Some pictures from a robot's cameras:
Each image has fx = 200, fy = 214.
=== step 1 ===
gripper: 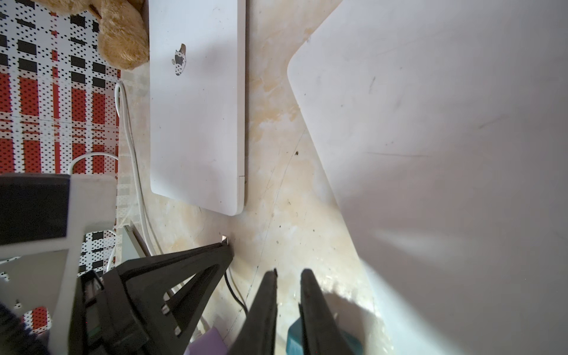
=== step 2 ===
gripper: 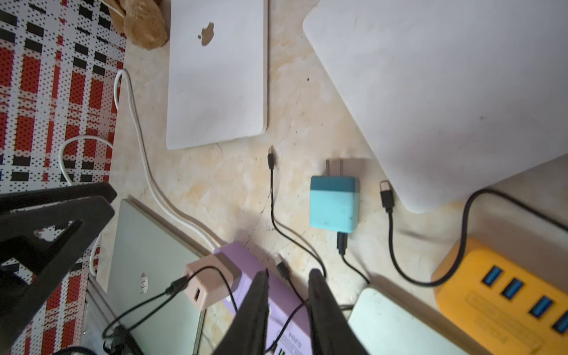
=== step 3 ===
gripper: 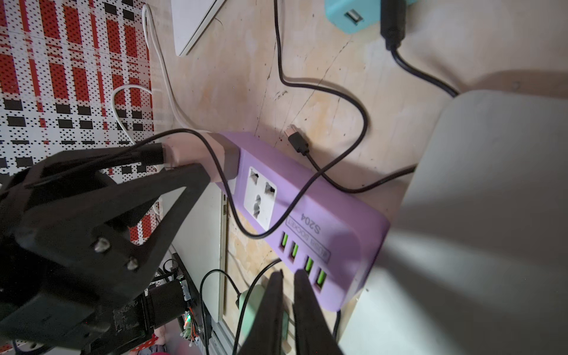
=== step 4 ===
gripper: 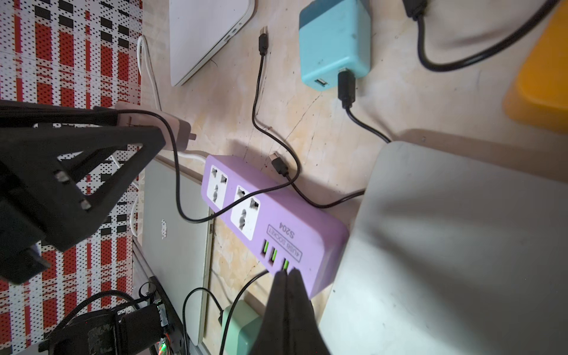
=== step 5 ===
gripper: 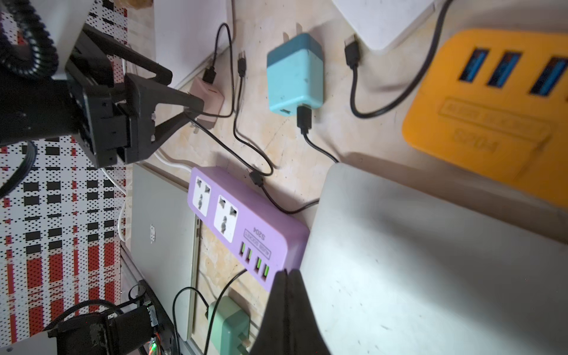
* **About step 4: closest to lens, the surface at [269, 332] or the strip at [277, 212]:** The surface at [269, 332].
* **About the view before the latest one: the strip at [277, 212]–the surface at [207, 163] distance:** 11 centimetres.
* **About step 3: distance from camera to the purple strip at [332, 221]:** 10 centimetres.
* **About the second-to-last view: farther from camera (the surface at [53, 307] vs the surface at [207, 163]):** The surface at [53, 307].
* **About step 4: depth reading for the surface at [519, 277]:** 8 centimetres.
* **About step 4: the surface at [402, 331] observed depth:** 11 centimetres.
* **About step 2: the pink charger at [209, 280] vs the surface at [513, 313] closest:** The surface at [513, 313].
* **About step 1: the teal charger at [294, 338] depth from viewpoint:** 12 centimetres.
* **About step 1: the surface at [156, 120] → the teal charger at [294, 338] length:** 31 centimetres.
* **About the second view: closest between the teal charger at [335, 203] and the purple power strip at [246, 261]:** The teal charger.
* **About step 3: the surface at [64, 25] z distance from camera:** 44 centimetres.
